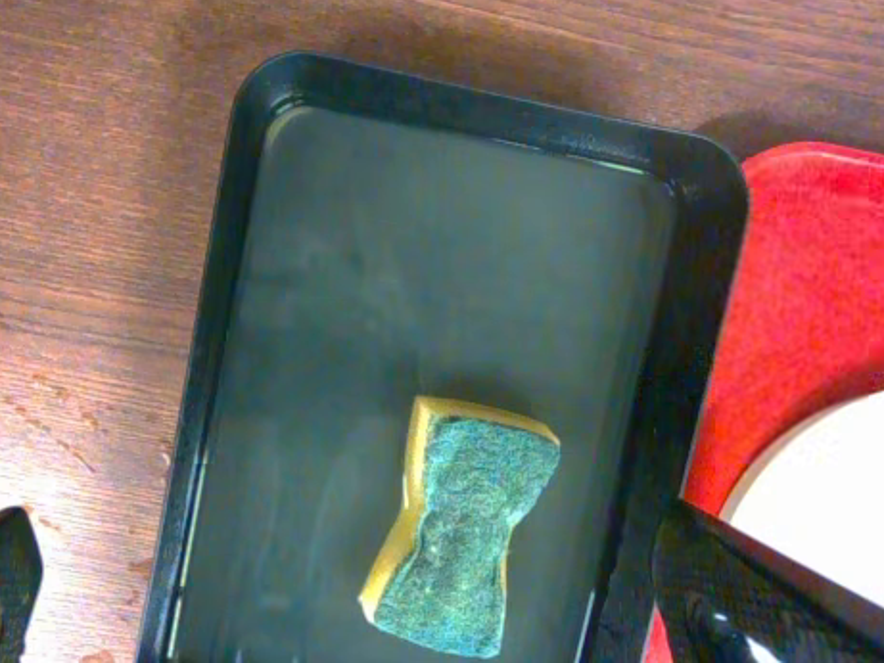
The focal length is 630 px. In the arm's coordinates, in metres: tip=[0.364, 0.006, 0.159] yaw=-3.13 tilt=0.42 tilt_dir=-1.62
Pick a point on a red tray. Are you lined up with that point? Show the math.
Red tray: pixel (842, 311)
Going straight down, the gripper lands at: (336, 385)
Gap right in the image ≈ 0.219 m
Gap up in the image ≈ 0.033 m
Image right, in the arm's axes = (cos(yaw), sin(yaw)) = (cos(-3.13), sin(-3.13)) = (-1.000, -0.012)
Image up, in the arm's axes = (-sin(yaw), cos(yaw)) = (0.012, -1.000)
Move = gap right * image right + gap up * image up = 0.219 * (-1.000, -0.012) + 0.033 * (0.012, -1.000) = (-0.219, -0.036) m
Target = tip + move = (0.364, 0.006) + (-0.219, -0.036) = (0.145, -0.030) m
Length of the move = sqrt((-0.219)^2 + (-0.036)^2) = 0.222 m
Lined up (within 0.02 m)? 0.222 >= 0.02, so no
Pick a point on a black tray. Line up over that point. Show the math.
Black tray: pixel (472, 251)
Going straight down, the gripper lands at: (336, 385)
Gap right in the image ≈ 0.056 m
Gap up in the image ≈ 0.056 m
Image right, in the arm's axes = (cos(yaw), sin(yaw)) = (cos(-3.13), sin(-3.13)) = (-1.000, -0.012)
Image up, in the arm's axes = (-sin(yaw), cos(yaw)) = (0.012, -1.000)
Move = gap right * image right + gap up * image up = 0.056 * (-1.000, -0.012) + 0.056 * (0.012, -1.000) = (-0.055, -0.057) m
Target = tip + move = (0.364, 0.006) + (-0.055, -0.057) = (0.309, -0.051) m
Length of the move = sqrt((-0.055)^2 + (-0.057)^2) = 0.079 m
Lined up already (within 0.02 m)? 0.079 >= 0.02, so no
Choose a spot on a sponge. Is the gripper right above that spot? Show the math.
Sponge: pixel (482, 451)
Going straight down, the gripper lands at: (336, 385)
Gap right in the image ≈ 0.057 m
Gap up in the image ≈ -0.022 m
Image right, in the arm's axes = (cos(yaw), sin(yaw)) = (cos(-3.13), sin(-3.13)) = (-1.000, -0.012)
Image up, in the arm's axes = (-sin(yaw), cos(yaw)) = (0.012, -1.000)
Move = gap right * image right + gap up * image up = 0.057 * (-1.000, -0.012) + (-0.022) * (0.012, -1.000) = (-0.057, 0.021) m
Target = tip + move = (0.364, 0.006) + (-0.057, 0.021) = (0.307, 0.027) m
Length of the move = sqrt((-0.057)^2 + 0.021^2) = 0.061 m
Lined up (within 0.02 m)? 0.061 >= 0.02, so no
